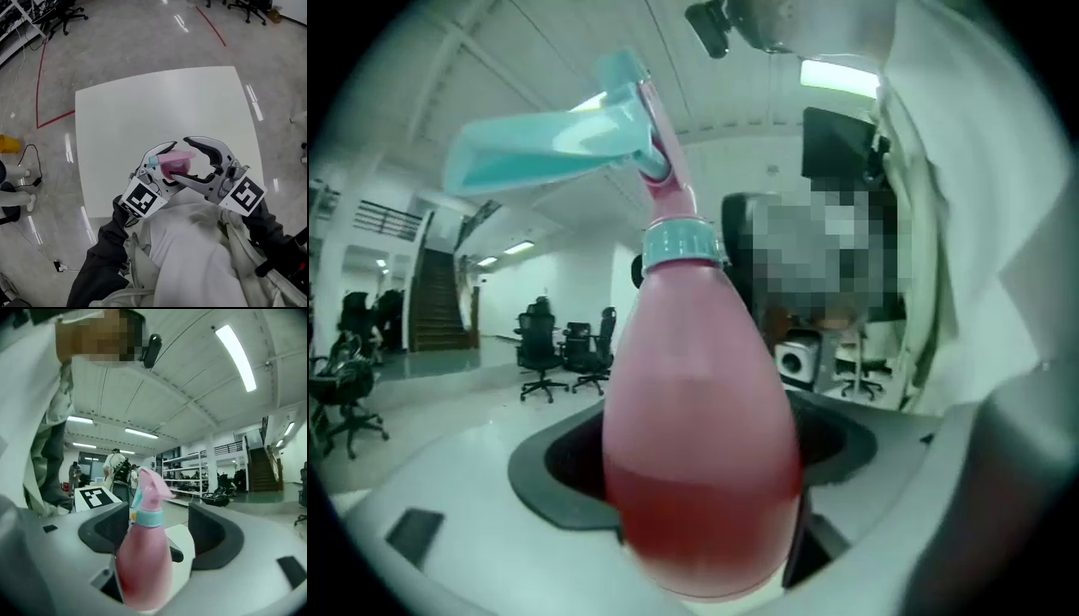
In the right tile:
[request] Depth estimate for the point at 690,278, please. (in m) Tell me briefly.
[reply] The point at 690,278 appears at a camera distance of 0.07 m.
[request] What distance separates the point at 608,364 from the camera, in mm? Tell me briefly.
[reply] In this image, the depth of the point at 608,364 is roughly 2255 mm.
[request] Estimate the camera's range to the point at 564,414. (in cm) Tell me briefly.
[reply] The point at 564,414 has a depth from the camera of 138 cm.
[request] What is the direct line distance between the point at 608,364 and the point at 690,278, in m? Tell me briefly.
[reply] Measured point to point, the point at 608,364 and the point at 690,278 are 2.62 m apart.
